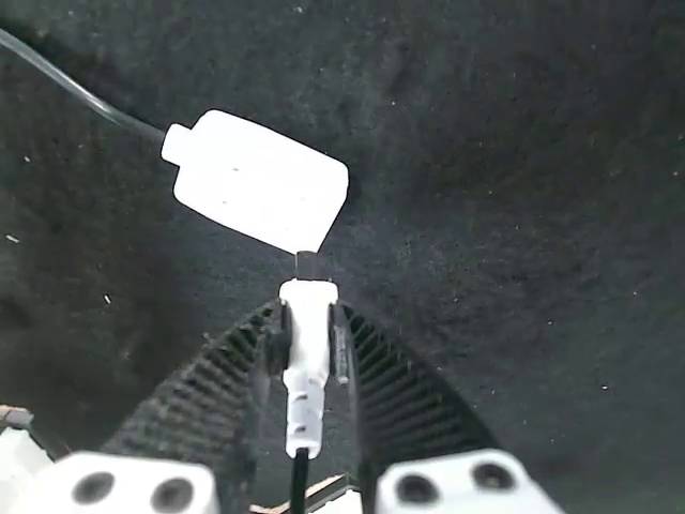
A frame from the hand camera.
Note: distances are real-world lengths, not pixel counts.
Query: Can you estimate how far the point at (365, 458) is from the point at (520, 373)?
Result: Around 14.3 centimeters, point to point.
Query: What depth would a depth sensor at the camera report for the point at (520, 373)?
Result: Roughly 20.5 centimeters.
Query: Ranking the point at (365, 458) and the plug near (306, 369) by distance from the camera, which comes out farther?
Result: That's the plug near (306, 369).
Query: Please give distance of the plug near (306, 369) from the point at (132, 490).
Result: It comes to 5.3 centimeters.
